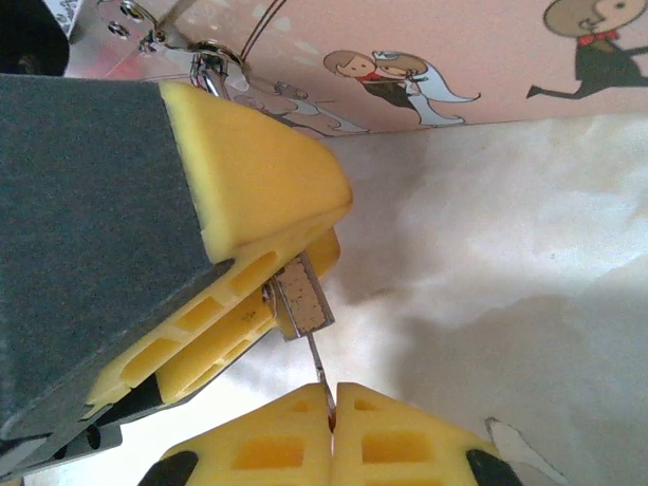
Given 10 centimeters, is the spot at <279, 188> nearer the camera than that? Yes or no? Yes
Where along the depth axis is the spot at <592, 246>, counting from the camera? 7.9 centimeters
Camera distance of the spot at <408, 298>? 11.0 centimeters
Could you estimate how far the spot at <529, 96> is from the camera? 8.8 centimeters
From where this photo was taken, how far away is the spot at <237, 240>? 6.4 centimeters
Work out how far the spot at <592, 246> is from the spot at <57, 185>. 9.4 centimeters
